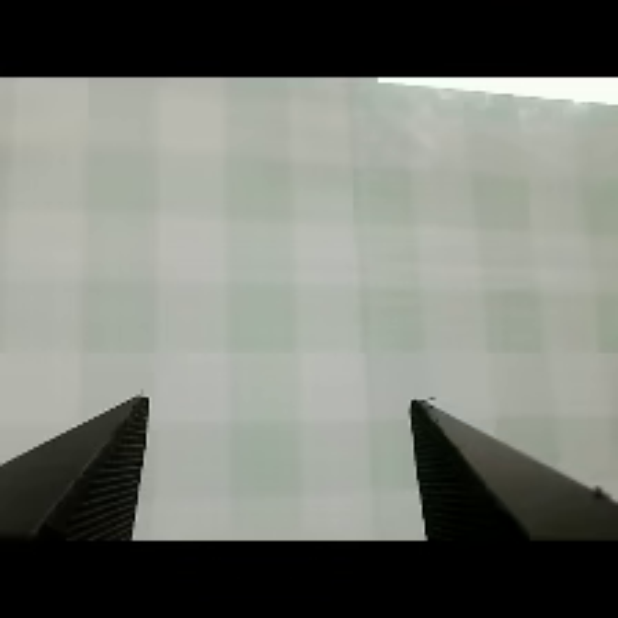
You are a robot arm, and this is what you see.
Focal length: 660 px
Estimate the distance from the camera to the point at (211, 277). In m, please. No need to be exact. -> Roughly 0.37 m from the viewpoint.
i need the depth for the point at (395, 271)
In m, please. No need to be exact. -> About 0.39 m from the camera.
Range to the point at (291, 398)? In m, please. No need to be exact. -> I'd estimate 0.37 m.
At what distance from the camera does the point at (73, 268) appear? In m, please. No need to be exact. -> 0.36 m from the camera.
